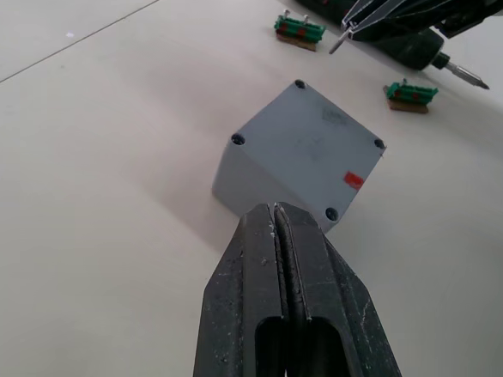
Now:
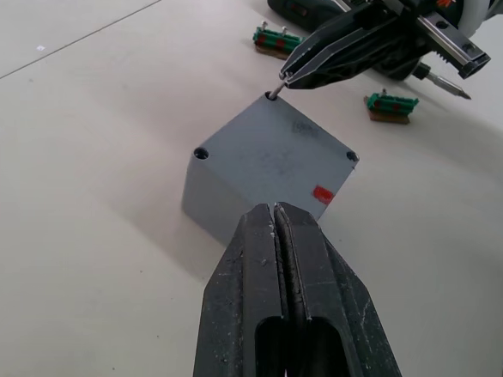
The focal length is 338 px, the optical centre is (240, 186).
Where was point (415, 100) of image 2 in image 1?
[435, 90]
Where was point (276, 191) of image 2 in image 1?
[310, 177]
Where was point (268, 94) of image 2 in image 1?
[298, 82]
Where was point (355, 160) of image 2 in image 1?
[383, 147]
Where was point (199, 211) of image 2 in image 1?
[231, 196]
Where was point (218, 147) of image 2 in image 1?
[253, 133]
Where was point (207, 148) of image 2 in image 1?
[243, 134]
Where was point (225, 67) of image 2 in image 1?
[248, 55]
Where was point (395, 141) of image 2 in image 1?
[414, 130]
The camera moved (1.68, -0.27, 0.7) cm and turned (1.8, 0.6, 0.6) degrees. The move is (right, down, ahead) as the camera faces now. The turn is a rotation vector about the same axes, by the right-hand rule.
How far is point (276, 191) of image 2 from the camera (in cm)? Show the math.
In image 1: (310, 177)
Lens distortion: small
With the camera's turn undone = (310, 177) rotated by (-1.8, -0.6, -0.6) degrees = (306, 187)
Shift in x = 306 − 276 = 30 px
Pixels from centre = 306 − 240 = 66 px
Depth = (focal length × move right − pixels from centre × move ahead) ÷ shift = (338 × 1.68 − 66 × 0.7) ÷ 30 = (567.84 − 46.2) ÷ 30 = 521.64 ÷ 30 = 17.4 cm
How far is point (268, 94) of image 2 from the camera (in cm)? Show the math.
In image 1: (298, 82)
Lens distortion: small
With the camera's turn undone = (298, 82) rotated by (-1.8, -0.6, -0.6) degrees = (293, 93)
Shift in x = 293 − 268 = 25 px
Pixels from centre = 293 − 240 = 53 px
Depth = (focal length × move right − pixels from centre × move ahead) ÷ shift = (338 × 1.68 − 53 × 0.7) ÷ 25 = (567.84 − 37.1) ÷ 25 = 530.74 ÷ 25 = 21.2 cm
